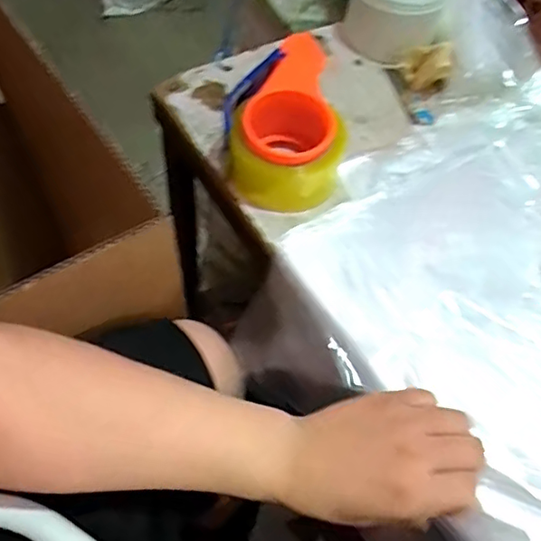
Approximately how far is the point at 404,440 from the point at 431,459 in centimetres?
2.0

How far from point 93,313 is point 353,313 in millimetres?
203

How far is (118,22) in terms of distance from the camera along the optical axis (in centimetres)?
173.7

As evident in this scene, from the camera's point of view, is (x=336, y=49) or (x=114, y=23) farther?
(x=114, y=23)

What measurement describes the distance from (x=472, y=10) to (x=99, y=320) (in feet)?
1.709

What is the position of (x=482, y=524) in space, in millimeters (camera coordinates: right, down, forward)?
(144, 172, 386)

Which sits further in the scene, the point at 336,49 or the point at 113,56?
the point at 113,56

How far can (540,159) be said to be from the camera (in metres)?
0.534

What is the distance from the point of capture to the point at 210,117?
59.1 cm

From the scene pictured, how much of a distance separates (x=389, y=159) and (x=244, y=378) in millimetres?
254

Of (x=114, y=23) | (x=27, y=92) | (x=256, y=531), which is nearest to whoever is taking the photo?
(x=27, y=92)

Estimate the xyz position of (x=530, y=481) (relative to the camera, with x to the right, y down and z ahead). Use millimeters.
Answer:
(175, 142, 384)

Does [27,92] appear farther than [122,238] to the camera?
Yes

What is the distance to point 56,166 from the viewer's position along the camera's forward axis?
3.374ft

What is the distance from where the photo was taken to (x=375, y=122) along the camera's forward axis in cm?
58.8

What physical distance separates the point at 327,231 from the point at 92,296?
0.203 meters

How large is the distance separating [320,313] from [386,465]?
0.137 m

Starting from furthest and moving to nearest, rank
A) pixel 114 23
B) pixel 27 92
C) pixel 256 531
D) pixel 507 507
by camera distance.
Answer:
pixel 114 23, pixel 256 531, pixel 27 92, pixel 507 507

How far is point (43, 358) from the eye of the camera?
0.285 metres

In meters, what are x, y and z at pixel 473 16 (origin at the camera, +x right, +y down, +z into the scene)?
(0.223, -0.279, 0.627)

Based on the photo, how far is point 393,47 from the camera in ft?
2.152

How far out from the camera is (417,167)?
0.547 metres

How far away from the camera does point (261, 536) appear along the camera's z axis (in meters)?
0.969
